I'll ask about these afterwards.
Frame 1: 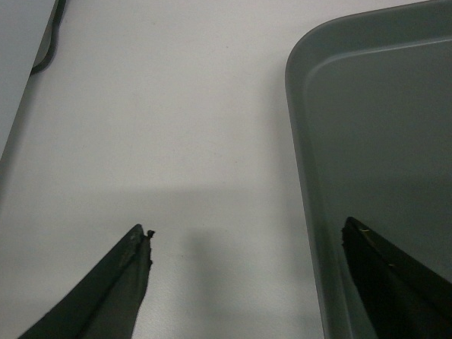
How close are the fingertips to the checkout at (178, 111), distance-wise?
9cm

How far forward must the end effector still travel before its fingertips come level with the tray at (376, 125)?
4cm

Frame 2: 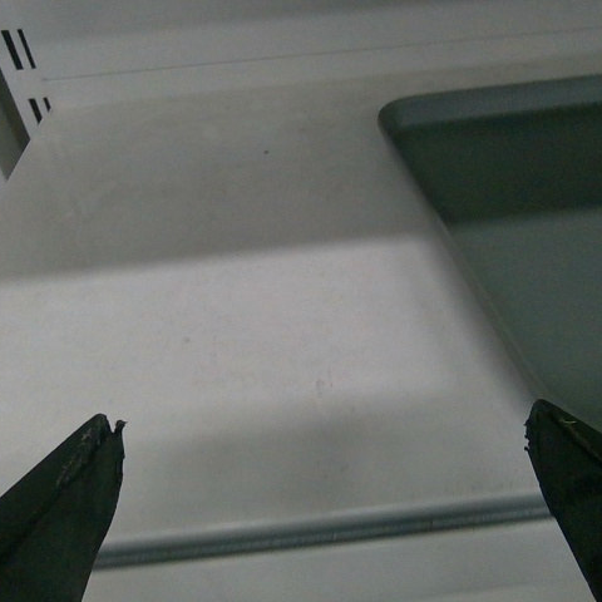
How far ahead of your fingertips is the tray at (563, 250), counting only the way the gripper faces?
15cm

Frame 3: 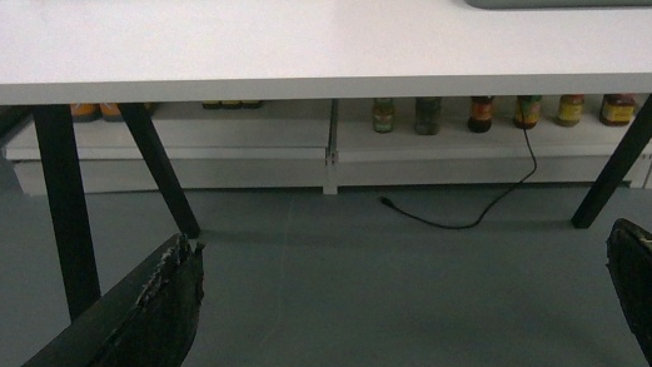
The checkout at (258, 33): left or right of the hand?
Left

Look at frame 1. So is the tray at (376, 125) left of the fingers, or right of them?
Right

